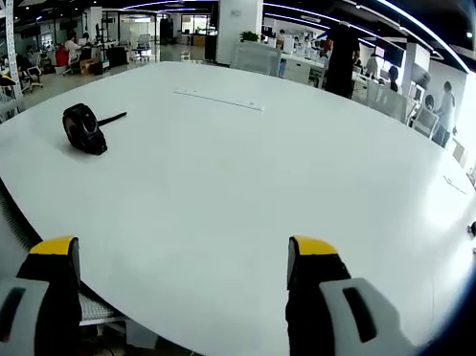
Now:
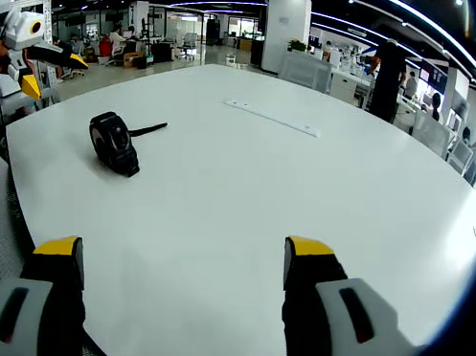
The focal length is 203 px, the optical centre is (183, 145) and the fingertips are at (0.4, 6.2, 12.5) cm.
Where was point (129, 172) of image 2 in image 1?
[99, 151]
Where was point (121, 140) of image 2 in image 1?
[90, 123]
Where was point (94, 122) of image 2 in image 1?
[67, 113]
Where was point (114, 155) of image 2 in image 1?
[86, 137]
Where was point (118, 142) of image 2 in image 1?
[88, 126]
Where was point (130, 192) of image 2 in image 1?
[102, 166]
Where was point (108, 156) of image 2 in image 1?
[80, 140]
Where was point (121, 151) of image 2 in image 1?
[91, 133]
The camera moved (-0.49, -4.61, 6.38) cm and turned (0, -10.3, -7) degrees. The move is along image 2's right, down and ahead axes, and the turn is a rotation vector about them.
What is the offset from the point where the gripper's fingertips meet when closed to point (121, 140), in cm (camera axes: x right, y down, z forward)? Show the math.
In image 1: (90, 123)
Lens distortion: too large to triangulate
Depth ≈ 29.3 cm
Right of the camera ≈ -9.4 cm
Down from the camera ≈ -0.7 cm
From the fingertips = (right, down, depth) - fingertips = (-9.4, -0.7, 29.3) - (0.4, 6.2, 12.5) = (-9.8, -6.9, 16.8) cm
Between the fingers? no
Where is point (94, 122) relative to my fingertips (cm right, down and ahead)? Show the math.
In image 1: (67, 113)
Lens distortion: too large to triangulate
Depth ≈ 30.2 cm
Right of the camera ≈ -14.4 cm
Down from the camera ≈ -3.5 cm
From the fingertips = (right, down, depth) - fingertips = (-14.4, -3.5, 30.2) - (0.4, 6.2, 12.5) = (-14.8, -9.7, 17.7) cm
Between the fingers? no
